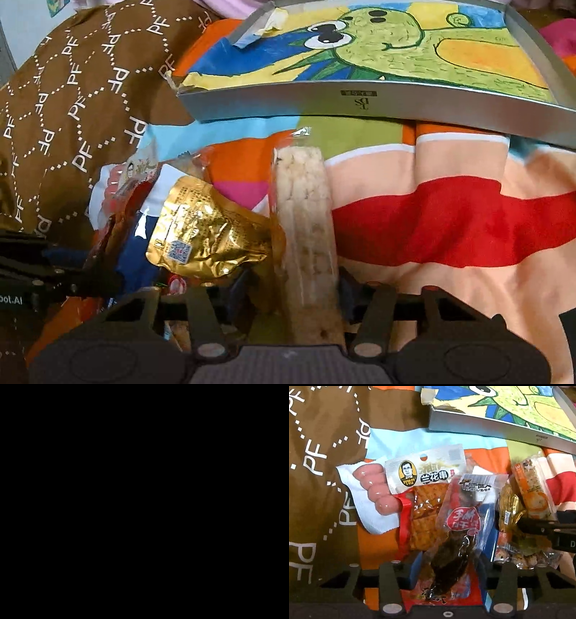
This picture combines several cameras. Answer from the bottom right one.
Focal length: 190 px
In this image, the depth of the pink sausage packet near x=372, y=491 is roughly 7 inches.
Relative to the camera, the tofu-skewer packet near x=423, y=486 sits at a depth of 7 inches.
From the lens, the red label near x=463, y=519 is about 6 inches away.
